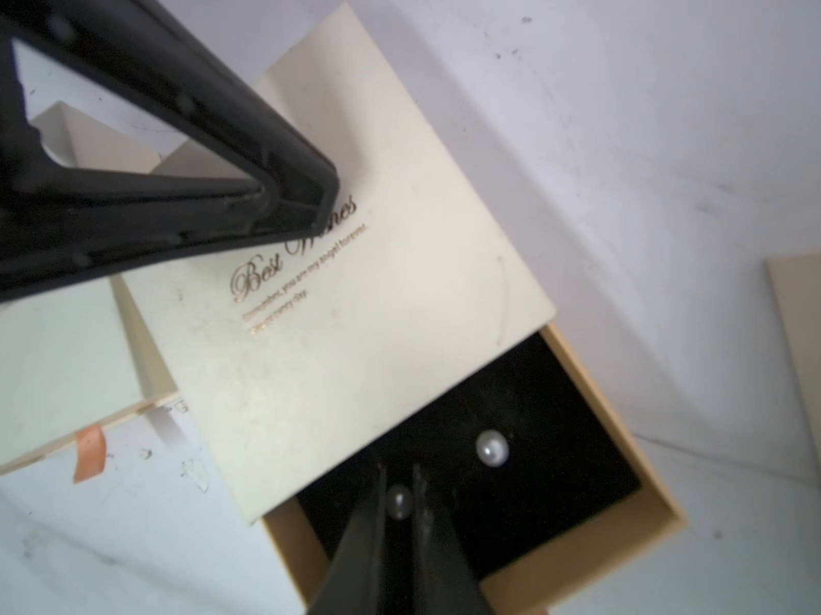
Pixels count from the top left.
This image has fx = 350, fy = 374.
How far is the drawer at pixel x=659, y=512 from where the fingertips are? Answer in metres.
0.061 metres
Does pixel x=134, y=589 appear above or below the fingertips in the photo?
Below
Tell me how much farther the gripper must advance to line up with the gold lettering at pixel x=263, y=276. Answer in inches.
0.8 inches
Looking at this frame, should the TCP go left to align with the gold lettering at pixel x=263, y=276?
Yes
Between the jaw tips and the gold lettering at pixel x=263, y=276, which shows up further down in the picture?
The jaw tips
